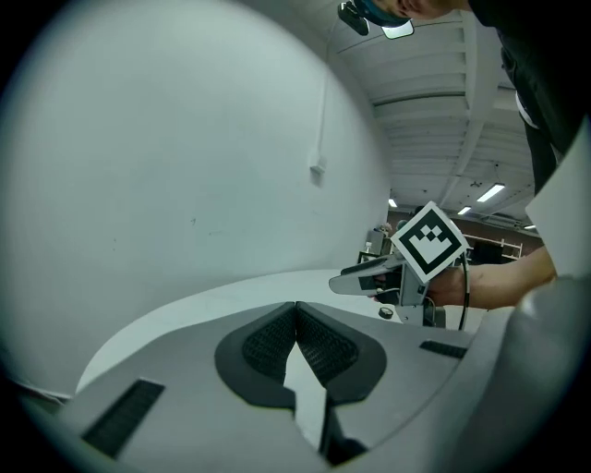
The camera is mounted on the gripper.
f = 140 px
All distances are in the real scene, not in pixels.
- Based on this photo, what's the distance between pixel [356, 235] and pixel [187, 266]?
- 1.284 m
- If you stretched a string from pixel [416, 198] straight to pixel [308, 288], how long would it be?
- 5.306 m
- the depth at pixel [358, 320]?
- 0.074 m
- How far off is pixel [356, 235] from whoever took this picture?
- 1.259 m
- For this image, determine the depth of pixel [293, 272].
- 0.700 m
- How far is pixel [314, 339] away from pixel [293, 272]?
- 0.632 m
